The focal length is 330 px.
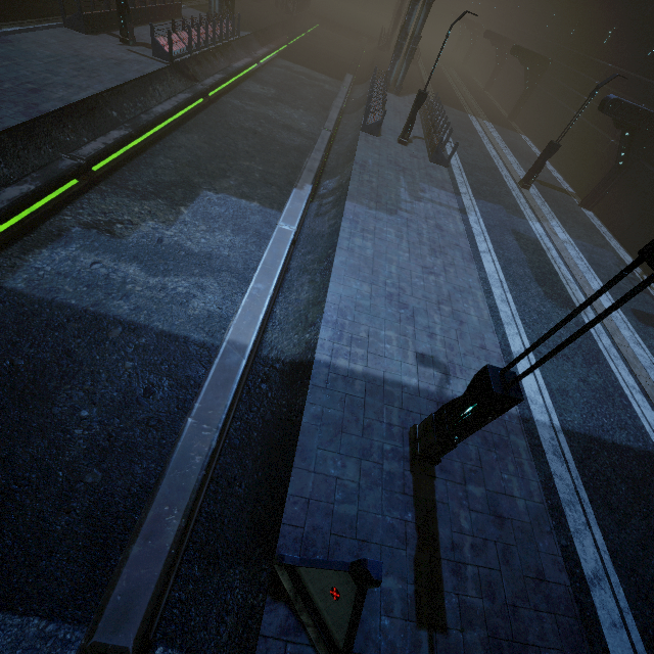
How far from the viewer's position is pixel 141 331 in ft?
25.0

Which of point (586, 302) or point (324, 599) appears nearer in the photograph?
point (586, 302)

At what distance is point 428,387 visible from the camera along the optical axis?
7.42 metres

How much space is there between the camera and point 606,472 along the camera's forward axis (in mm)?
7238

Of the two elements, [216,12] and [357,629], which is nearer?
[357,629]

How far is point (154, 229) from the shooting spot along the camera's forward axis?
392 inches

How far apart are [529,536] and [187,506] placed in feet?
19.4

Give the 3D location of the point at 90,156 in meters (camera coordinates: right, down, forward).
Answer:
(-7.37, -5.30, 10.19)

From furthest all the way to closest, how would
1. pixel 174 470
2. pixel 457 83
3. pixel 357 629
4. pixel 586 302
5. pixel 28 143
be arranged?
pixel 457 83
pixel 28 143
pixel 174 470
pixel 357 629
pixel 586 302

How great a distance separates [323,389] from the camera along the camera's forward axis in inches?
261

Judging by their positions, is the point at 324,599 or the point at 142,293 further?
the point at 142,293

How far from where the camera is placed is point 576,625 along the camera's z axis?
5.13 meters

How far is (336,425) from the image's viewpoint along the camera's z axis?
20.4 feet

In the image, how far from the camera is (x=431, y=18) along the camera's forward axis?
209ft

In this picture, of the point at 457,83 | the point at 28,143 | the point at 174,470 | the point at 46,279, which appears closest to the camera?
the point at 174,470

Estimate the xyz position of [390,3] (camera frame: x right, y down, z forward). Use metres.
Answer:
(12.26, -62.09, 62.78)

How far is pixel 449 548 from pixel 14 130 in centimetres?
1520

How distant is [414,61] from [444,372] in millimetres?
44098

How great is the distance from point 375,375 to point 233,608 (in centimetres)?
459

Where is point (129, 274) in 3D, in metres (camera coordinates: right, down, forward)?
(-5.19, -1.38, 8.58)

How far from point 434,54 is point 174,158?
56.5 metres

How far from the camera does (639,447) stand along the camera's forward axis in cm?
802

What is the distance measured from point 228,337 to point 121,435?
270cm
